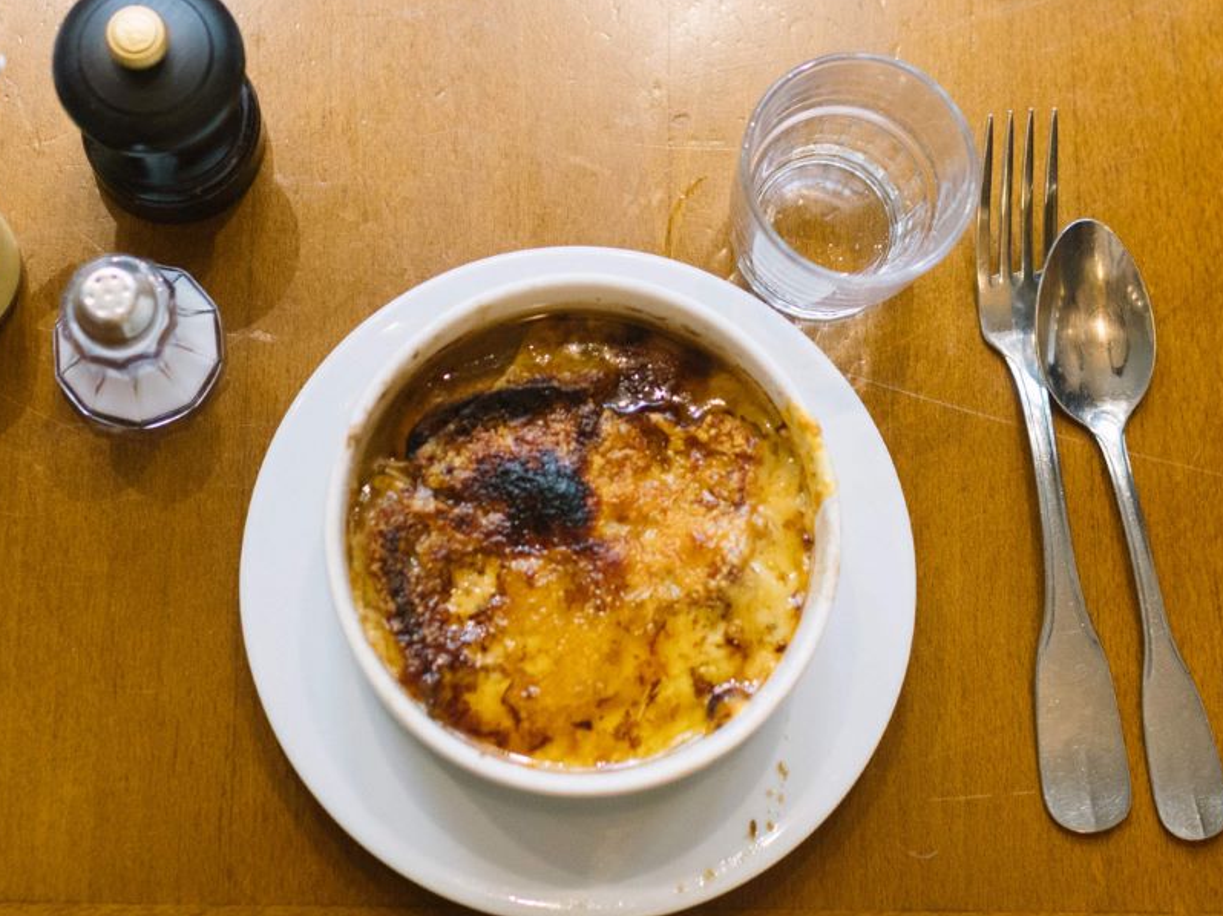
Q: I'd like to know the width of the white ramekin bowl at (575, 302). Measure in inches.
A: 5.0 in
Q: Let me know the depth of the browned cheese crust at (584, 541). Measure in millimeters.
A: 405 mm
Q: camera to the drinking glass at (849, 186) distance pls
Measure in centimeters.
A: 46.6 cm
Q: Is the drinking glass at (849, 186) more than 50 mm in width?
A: yep
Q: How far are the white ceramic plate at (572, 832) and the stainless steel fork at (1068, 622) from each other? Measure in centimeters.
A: 15.1 cm
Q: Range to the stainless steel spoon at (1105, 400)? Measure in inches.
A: 17.6 in
